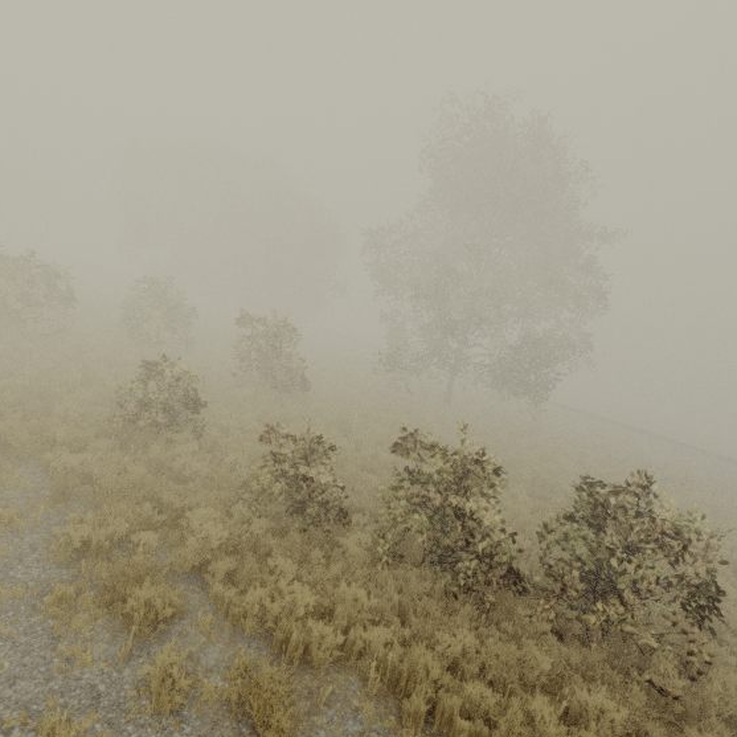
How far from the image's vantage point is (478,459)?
768 cm

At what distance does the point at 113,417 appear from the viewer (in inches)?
426

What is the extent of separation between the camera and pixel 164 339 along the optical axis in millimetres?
22827

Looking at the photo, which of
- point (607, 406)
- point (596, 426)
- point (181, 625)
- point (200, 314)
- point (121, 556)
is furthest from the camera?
point (607, 406)

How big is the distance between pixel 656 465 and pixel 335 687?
2508cm

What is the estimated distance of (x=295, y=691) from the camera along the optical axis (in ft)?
17.4

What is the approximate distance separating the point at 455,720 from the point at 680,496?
17.9 m

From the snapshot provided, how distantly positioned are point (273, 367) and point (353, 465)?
723cm

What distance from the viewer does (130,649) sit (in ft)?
17.4

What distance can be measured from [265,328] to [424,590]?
41.4 ft

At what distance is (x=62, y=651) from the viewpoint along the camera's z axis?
5.05 m

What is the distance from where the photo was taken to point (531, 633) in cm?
734

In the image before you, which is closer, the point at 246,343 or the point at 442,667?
the point at 442,667

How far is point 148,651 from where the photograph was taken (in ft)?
17.4

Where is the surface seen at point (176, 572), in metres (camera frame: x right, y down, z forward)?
(-2.92, 3.09, 6.69)

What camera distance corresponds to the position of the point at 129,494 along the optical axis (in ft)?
25.5

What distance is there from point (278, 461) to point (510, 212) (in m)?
18.7

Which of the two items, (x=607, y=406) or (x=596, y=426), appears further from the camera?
(x=607, y=406)

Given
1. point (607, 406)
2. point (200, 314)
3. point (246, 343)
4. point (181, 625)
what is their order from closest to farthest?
point (181, 625)
point (246, 343)
point (200, 314)
point (607, 406)

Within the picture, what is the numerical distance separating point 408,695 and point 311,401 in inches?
522

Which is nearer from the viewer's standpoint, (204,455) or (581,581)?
(581,581)

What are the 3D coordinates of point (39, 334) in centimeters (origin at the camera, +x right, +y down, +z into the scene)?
(-1339, -146, 1751)
